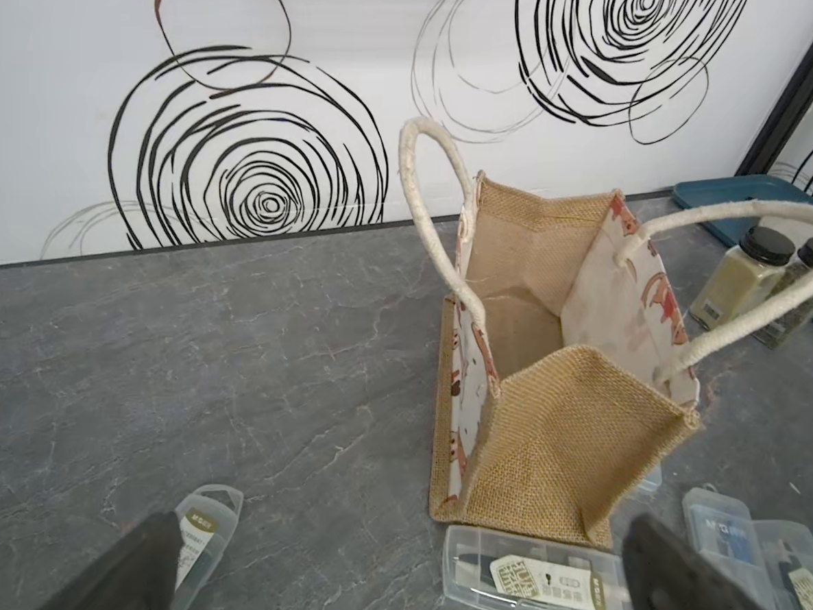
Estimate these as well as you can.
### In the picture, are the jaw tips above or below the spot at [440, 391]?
below

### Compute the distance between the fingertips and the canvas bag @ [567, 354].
0.20 m

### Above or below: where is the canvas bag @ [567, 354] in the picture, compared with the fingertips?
above

